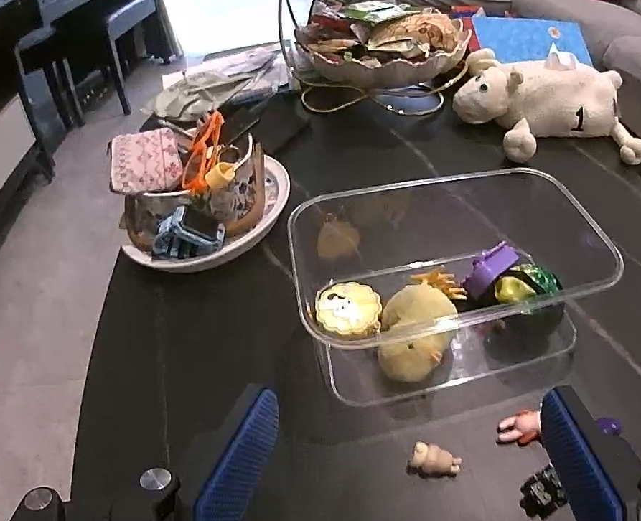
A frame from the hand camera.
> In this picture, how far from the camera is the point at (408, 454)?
Roughly 29.3 centimetres from the viewpoint.
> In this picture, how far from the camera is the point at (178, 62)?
Roughly 237.3 centimetres from the viewpoint.
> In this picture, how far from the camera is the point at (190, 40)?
Roughly 244.1 centimetres from the viewpoint.
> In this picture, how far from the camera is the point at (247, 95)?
Roughly 70.1 centimetres from the viewpoint.
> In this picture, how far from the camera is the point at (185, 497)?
Roughly 7.3 centimetres from the viewpoint.
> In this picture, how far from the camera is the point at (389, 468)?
Roughly 28.8 centimetres from the viewpoint.
